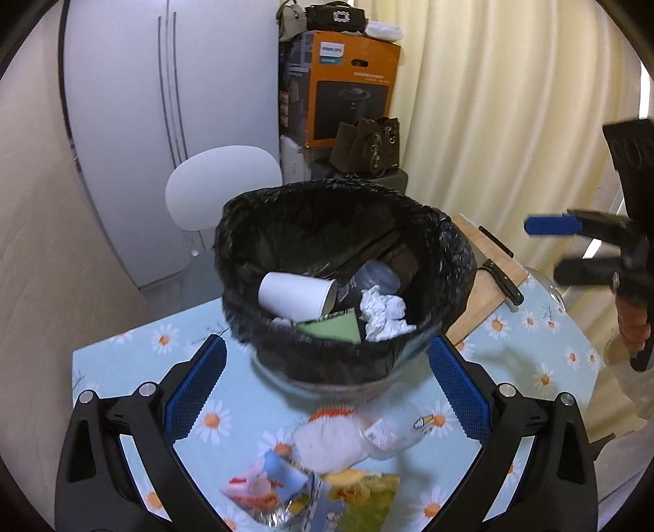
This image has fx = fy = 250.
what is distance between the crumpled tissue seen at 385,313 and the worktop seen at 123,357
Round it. around 0.41 meters
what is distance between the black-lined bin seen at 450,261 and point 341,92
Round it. around 0.95 meters
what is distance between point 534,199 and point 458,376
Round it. around 0.89 meters
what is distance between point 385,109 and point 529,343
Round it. around 1.11 meters
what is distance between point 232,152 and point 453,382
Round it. around 0.85 meters
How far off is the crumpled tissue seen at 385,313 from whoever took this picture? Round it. around 0.27 meters
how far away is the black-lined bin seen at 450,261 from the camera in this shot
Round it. around 0.21 meters
